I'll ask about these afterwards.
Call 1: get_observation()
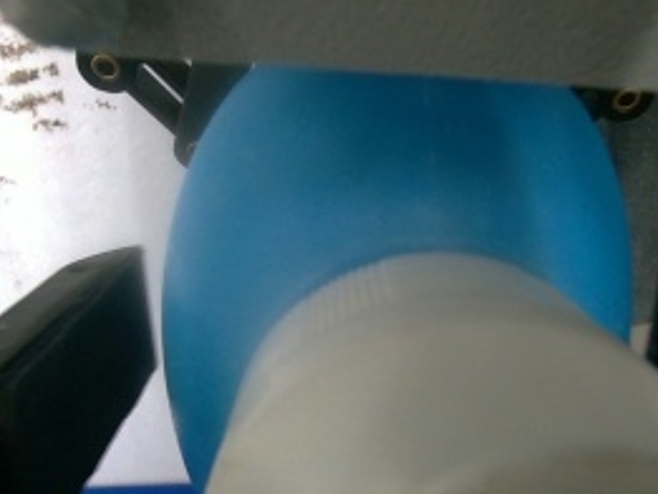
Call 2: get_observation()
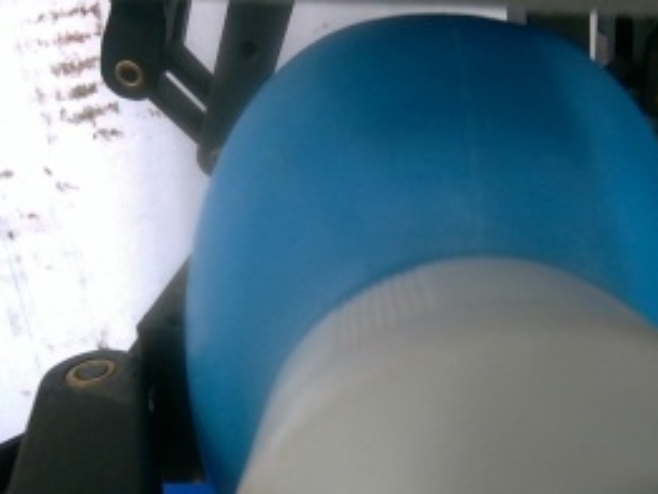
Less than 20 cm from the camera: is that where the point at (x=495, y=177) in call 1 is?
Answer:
Yep
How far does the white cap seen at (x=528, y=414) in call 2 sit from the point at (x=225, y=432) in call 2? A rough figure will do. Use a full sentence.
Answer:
The straight-line distance between the point at (x=225, y=432) in call 2 and the white cap seen at (x=528, y=414) in call 2 is 5 cm.
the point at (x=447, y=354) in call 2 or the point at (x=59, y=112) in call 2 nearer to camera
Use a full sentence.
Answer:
Comparing the point at (x=447, y=354) in call 2 and the point at (x=59, y=112) in call 2, the smaller distance from the camera belongs to the point at (x=447, y=354) in call 2.
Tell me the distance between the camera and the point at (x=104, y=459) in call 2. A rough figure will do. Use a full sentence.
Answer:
The image puts the point at (x=104, y=459) in call 2 at a depth of 7 cm.
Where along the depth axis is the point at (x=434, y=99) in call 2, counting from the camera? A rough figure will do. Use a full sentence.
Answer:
Along the camera's viewing axis, the point at (x=434, y=99) in call 2 is 8 cm out.
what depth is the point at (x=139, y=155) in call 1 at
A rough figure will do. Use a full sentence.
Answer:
The point at (x=139, y=155) in call 1 appears at a camera distance of 25 cm.
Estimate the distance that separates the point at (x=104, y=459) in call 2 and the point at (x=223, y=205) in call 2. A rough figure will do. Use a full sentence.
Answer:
From the point at (x=104, y=459) in call 2 to the point at (x=223, y=205) in call 2 it is 4 cm.
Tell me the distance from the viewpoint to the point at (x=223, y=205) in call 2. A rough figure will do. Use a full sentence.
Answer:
The distance from the camera to the point at (x=223, y=205) in call 2 is 9 cm.
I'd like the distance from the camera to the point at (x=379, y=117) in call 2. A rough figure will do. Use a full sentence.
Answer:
Relative to the camera, the point at (x=379, y=117) in call 2 sits at a depth of 8 cm.
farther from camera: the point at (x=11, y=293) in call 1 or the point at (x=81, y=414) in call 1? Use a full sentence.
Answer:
Comparing the point at (x=11, y=293) in call 1 with the point at (x=81, y=414) in call 1, the object at greater depth is the point at (x=11, y=293) in call 1.
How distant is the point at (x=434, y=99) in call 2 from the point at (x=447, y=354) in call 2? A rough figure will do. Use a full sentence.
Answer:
A straight line from the point at (x=447, y=354) in call 2 to the point at (x=434, y=99) in call 2 would be 4 cm long.
